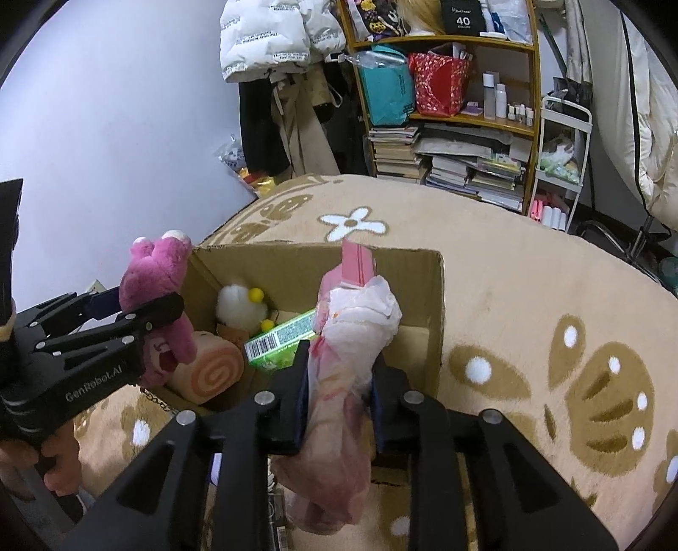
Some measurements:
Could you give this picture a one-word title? Packing
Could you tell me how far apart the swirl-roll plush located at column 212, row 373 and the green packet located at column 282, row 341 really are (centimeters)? Approximately 7.8 cm
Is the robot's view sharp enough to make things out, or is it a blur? Fairly clear, slightly soft
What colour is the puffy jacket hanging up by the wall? The puffy jacket is white.
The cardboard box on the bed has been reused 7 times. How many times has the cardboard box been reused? The cardboard box has been reused 7 times.
